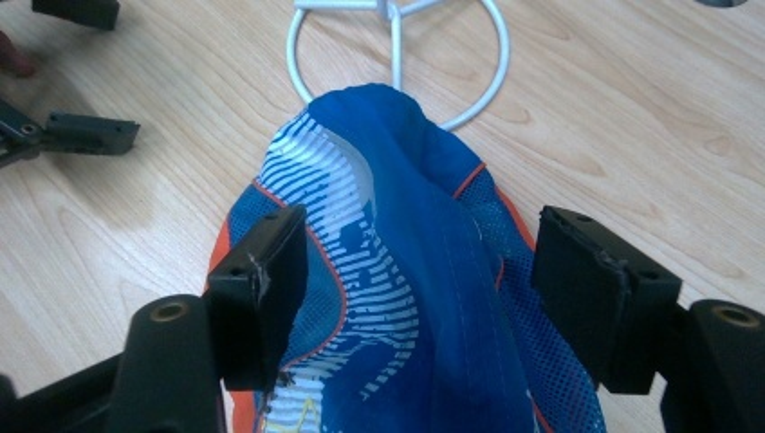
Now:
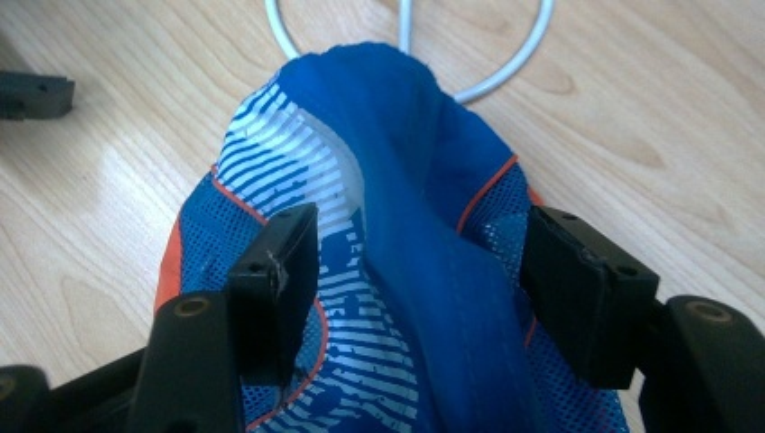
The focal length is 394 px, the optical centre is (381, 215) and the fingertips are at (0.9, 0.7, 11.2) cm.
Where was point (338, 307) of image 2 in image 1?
[353, 281]
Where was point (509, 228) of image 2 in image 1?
[483, 213]
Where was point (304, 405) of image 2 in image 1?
[331, 349]
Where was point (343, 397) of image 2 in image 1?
[362, 339]
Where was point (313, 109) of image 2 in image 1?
[334, 128]
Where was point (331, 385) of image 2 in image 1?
[351, 335]
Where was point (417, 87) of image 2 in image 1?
[408, 111]
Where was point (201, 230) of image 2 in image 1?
[246, 225]
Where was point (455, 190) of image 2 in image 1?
[440, 188]
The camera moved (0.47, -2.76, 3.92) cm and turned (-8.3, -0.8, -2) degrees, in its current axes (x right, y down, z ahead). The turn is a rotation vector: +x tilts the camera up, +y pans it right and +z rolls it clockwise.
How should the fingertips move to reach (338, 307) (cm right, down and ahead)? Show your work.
Match in image 1: (353, 281)
Lens distortion: small
Corrected for the turn = (353, 281) rotated by (8.3, 0.8, 2) degrees = (358, 222)
Disparity in y = 222 - 307 = -85 px
Pixels from centre = 222 - 215 = 7 px
Depth = (focal length · move down - pixels from centre · move ahead) / disparity = (394 · (-2.76) - 7 · 3.92) / (-85) = (-1087.44 - 27.44) / (-85) = -1114.88 / (-85) = 13.1 cm
Right of the camera = (x - centre x) · depth / focal length = (338 - 381) · 13.1 / 394 = -1.4 cm
Down from the camera = (y - centre y) · depth / focal length = (307 - 215) · 13.1 / 394 = 3.1 cm
Offset = (right, down, depth) - fingertips = (-1.4, 3.1, 13.1) - (0.9, 0.7, 11.2) = (-2.3, 2.4, 1.9) cm
Is that point where the fingertips would close? no
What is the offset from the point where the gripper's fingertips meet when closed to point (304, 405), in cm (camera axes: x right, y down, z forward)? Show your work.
Match in image 1: (331, 349)
Lens distortion: small
Corrected for the turn = (331, 349) rotated by (8.3, 0.8, 2) degrees = (335, 286)
Disparity in y = 286 - 405 = -119 px
Pixels from centre = 286 - 215 = 71 px
Depth = (focal length · move down - pixels from centre · move ahead) / disparity = (394 · (-2.76) - 71 · 3.92) / (-119) = (-1087.44 - 278.32) / (-119) = -1365.76 / (-119) = 11.5 cm
Right of the camera = (x - centre x) · depth / focal length = (304 - 381) · 11.5 / 394 = -2.2 cm
Down from the camera = (y - centre y) · depth / focal length = (405 - 215) · 11.5 / 394 = 5.5 cm
Offset = (right, down, depth) - fingertips = (-2.2, 5.5, 11.5) - (0.9, 0.7, 11.2) = (-3.1, 4.8, 0.3) cm
Is that point where the fingertips would close? no
